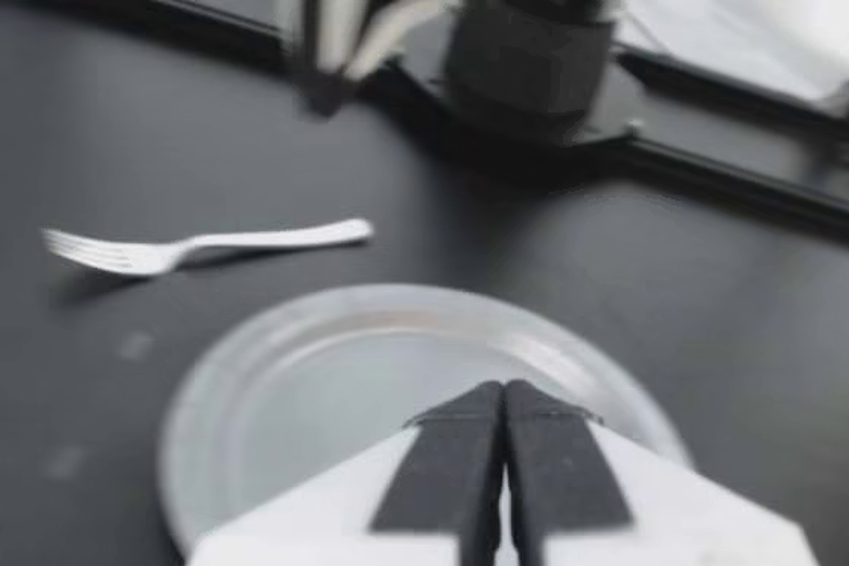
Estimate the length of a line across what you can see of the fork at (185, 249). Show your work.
Physical size ≈ 16.4 cm
Edge pixels: (56, 254), (354, 244)
Size in the image = √((354 − 56)² + (254 − 244)²) = 298 px
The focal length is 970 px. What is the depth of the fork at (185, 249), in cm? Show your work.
Depth = focal length × physical size ÷ size in the image = 970 × 16.4 ÷ 298 = 53.4 cm
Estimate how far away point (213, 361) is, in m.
0.471
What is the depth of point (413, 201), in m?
0.642
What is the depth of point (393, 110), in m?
0.722
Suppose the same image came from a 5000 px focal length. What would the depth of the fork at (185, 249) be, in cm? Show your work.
Depth = focal length × physical size ÷ size in the image = 5000 × 16.4 ÷ 298 = 275.2 cm
